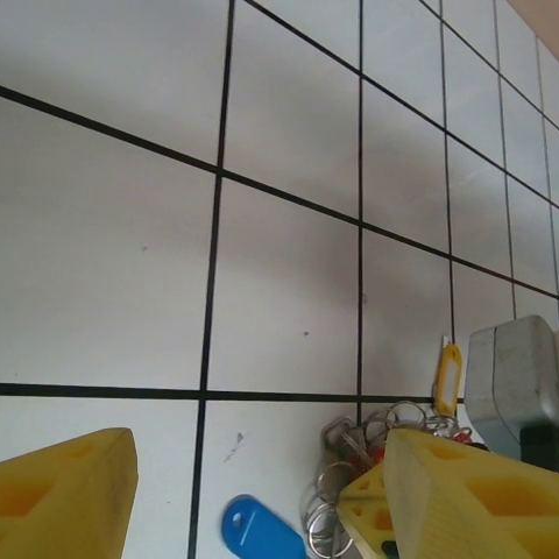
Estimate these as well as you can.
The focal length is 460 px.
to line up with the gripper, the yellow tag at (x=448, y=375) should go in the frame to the left.
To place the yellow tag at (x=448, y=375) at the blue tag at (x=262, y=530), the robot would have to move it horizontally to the left in the image.
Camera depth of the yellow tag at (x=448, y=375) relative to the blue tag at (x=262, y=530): farther.
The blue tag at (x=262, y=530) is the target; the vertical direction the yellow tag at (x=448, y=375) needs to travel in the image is down.
